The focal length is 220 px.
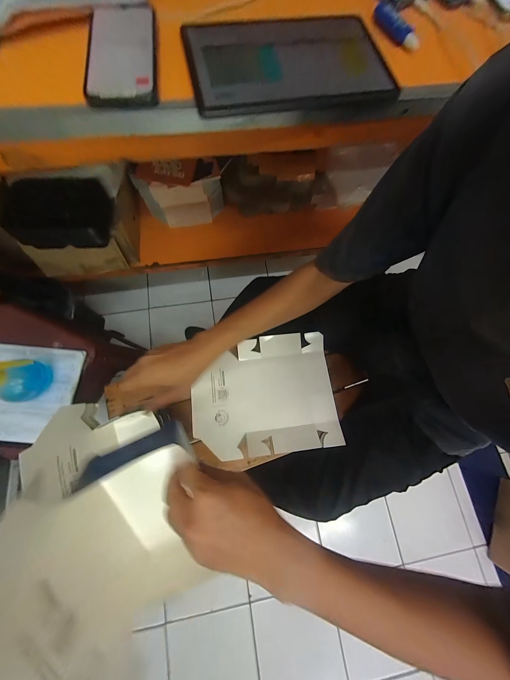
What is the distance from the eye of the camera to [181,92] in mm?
367

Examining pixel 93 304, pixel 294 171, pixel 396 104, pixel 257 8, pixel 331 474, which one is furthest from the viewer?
pixel 93 304

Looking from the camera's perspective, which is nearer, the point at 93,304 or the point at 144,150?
the point at 144,150

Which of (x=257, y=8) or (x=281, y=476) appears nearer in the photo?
(x=257, y=8)

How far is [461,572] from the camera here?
861 mm

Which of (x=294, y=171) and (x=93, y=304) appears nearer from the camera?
(x=294, y=171)

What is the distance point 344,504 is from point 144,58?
84.6 centimetres

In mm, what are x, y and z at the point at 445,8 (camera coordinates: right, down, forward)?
(288, -499, 336)

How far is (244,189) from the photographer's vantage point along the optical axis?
765mm

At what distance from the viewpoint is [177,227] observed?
0.860 meters

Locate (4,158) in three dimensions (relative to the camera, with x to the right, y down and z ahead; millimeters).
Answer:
(-316, -229, 281)

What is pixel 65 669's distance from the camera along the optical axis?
17.6 cm

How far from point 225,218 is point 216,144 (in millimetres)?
610

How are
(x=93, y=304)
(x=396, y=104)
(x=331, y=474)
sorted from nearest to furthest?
(x=396, y=104)
(x=331, y=474)
(x=93, y=304)

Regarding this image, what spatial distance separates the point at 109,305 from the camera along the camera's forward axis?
1033 mm

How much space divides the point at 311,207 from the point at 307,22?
592 millimetres

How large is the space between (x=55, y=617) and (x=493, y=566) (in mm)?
1475

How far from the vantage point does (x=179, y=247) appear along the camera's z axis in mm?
903

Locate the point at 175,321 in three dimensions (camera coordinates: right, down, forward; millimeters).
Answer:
(-363, -85, 1023)

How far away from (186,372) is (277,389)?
30.4 centimetres

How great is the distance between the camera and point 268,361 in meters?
0.581

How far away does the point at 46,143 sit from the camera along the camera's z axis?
0.270 meters

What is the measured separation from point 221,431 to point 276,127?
557 mm
